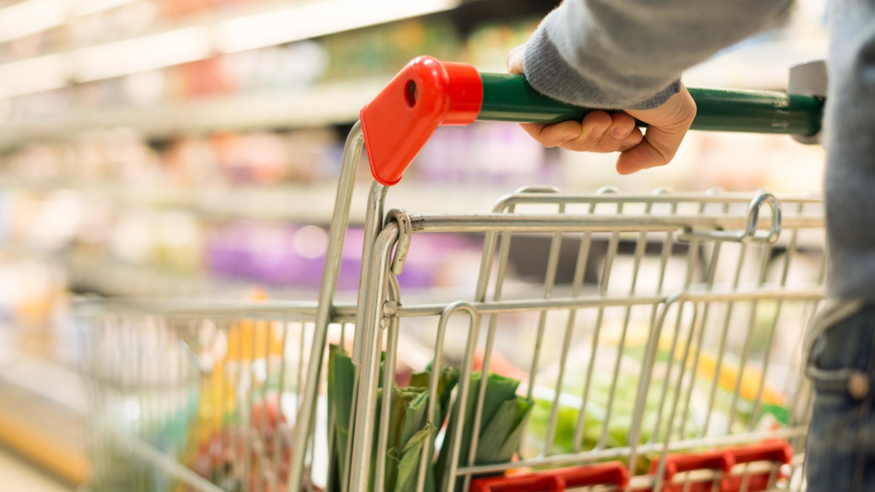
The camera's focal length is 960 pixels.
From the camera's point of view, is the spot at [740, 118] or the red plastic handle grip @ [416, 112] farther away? spot at [740, 118]
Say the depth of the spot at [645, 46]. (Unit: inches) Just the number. 23.1
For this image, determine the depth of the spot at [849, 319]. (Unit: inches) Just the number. 21.3
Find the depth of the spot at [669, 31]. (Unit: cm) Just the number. 58.0
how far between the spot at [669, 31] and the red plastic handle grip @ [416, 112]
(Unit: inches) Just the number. 6.6
